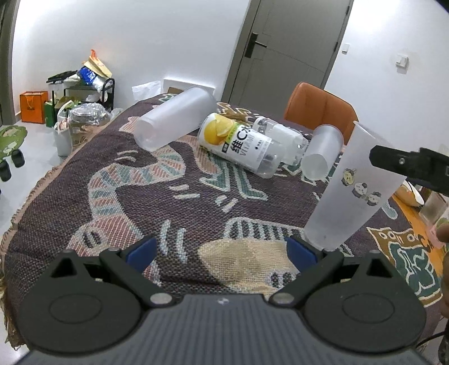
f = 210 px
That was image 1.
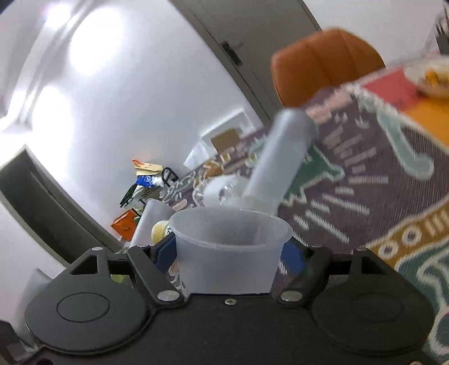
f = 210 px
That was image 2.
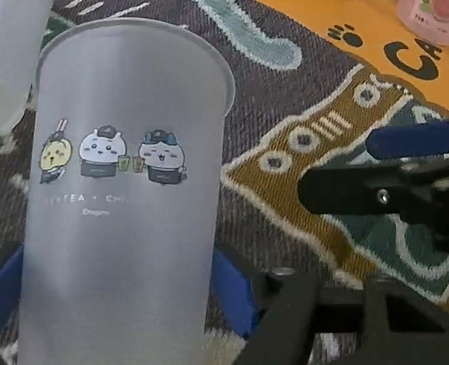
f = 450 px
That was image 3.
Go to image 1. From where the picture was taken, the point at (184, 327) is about 4.6 cm away.
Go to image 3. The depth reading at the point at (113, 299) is 11.5 cm.
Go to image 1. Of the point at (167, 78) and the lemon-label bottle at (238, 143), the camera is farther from the point at (167, 78).
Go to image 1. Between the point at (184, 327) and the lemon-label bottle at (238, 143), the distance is 26.7 cm.
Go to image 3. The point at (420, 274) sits 25.0 cm from the camera.
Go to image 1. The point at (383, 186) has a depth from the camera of 15.2 cm.
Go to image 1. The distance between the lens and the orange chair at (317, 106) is 84.1 cm.
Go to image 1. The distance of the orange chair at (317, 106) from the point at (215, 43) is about 108.0 cm.
